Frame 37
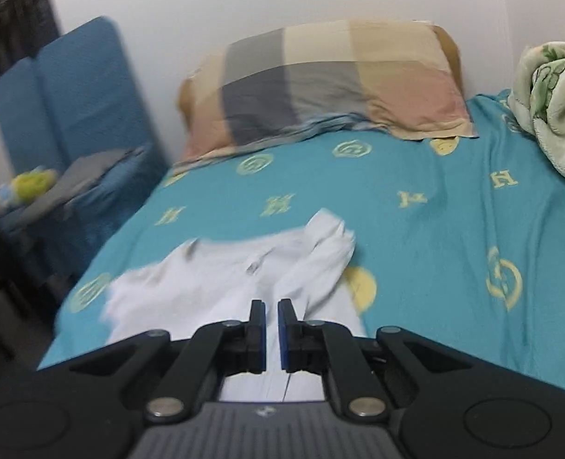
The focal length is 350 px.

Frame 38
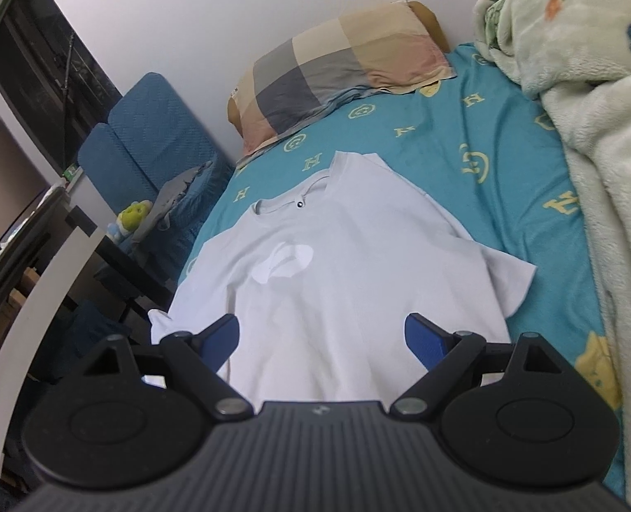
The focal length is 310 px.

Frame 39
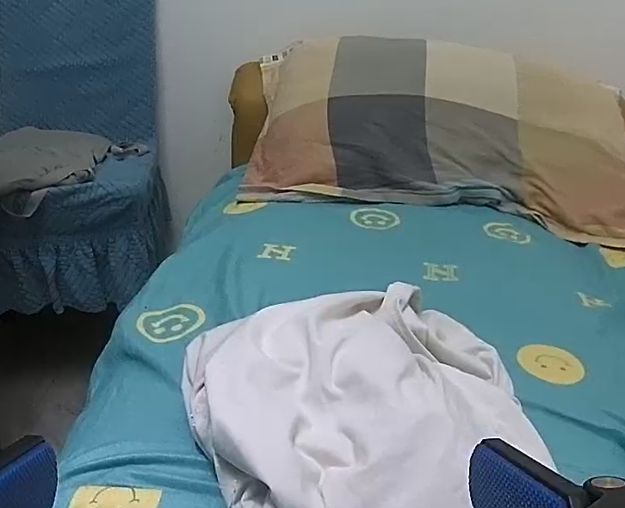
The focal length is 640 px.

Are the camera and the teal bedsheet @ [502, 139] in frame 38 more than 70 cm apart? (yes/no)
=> No
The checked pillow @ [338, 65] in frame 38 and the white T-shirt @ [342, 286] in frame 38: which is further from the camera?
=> Between the checked pillow @ [338, 65] in frame 38 and the white T-shirt @ [342, 286] in frame 38, the object deeper in the scene is the checked pillow.
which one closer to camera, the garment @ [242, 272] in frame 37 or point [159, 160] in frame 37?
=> Looking at the garment @ [242, 272] in frame 37 and point [159, 160] in frame 37, what sits nearer the lens is the garment @ [242, 272] in frame 37.
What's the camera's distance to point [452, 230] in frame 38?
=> Point [452, 230] in frame 38 sits 27.9 cm from the camera.
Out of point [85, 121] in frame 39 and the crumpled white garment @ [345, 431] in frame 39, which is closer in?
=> Of point [85, 121] in frame 39 and the crumpled white garment @ [345, 431] in frame 39, the camera is closer to the crumpled white garment @ [345, 431] in frame 39.
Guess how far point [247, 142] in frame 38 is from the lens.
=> Relative to the camera, point [247, 142] in frame 38 sits at a depth of 92.5 cm.
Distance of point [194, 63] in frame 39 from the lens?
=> From the lens, point [194, 63] in frame 39 is about 134.0 cm away.
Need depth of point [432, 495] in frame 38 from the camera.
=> The camera is separated from point [432, 495] in frame 38 by 3.3 cm.
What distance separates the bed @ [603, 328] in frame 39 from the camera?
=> The image puts the bed @ [603, 328] in frame 39 at a depth of 68.7 cm.
